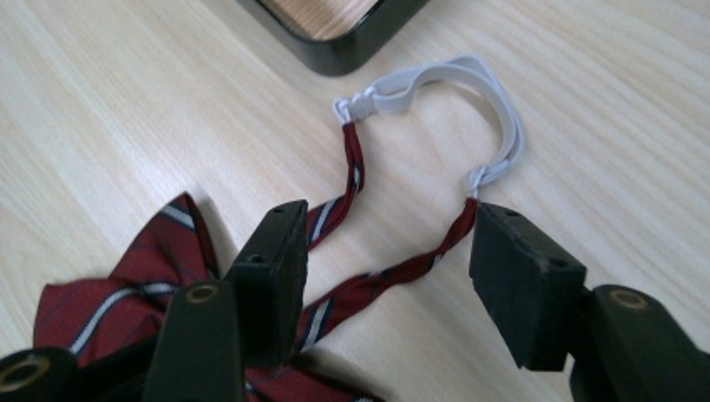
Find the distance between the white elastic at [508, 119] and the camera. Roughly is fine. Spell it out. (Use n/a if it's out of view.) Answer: fifteen centimetres
